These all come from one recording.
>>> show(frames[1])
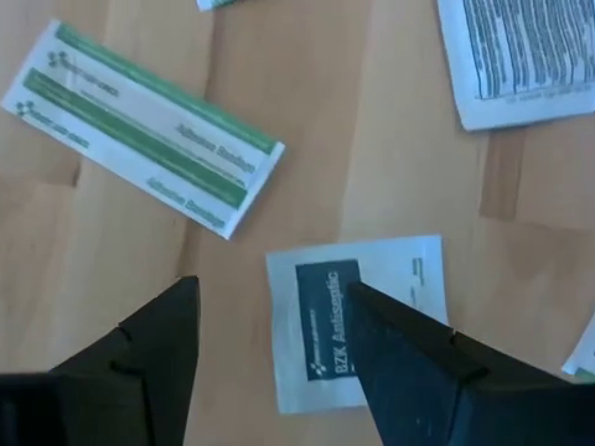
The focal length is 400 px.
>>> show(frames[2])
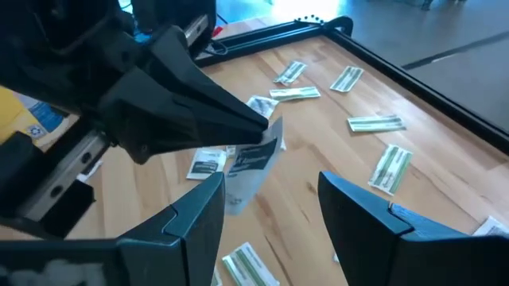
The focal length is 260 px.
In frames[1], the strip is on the left.
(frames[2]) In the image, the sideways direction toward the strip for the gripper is right.
